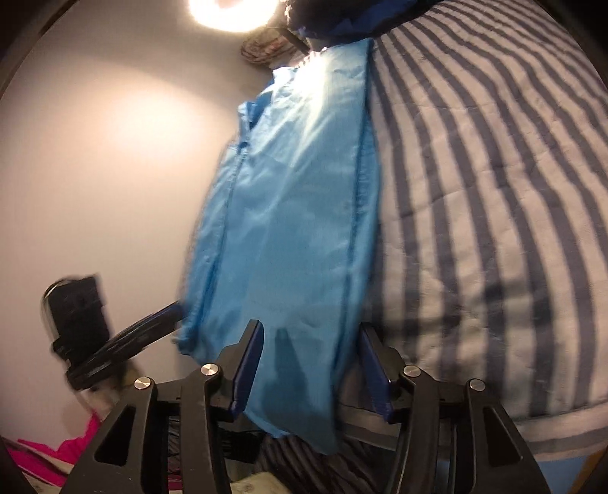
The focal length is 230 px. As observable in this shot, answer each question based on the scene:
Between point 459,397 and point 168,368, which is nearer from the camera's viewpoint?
point 459,397

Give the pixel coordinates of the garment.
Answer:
(296, 209)

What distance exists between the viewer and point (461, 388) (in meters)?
0.067

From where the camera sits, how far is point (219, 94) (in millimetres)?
871

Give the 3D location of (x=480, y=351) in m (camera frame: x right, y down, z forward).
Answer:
(0.086, 0.044, 0.083)

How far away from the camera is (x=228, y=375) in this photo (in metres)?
0.081

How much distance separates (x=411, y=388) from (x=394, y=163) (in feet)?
0.511

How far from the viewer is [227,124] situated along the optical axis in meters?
0.877

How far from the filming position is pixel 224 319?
1.013 feet

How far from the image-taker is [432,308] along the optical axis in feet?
0.361

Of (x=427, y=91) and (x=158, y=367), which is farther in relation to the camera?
(x=158, y=367)

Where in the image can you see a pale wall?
[95,152]

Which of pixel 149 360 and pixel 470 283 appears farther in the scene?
pixel 149 360

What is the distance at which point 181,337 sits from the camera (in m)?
0.369

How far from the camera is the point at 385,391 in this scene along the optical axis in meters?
0.073

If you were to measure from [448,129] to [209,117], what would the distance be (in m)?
1.005

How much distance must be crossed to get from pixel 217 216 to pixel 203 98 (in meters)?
0.757

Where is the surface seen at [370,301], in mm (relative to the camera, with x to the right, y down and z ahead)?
(44, 26, 144)

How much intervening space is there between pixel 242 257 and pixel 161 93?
3.096 feet
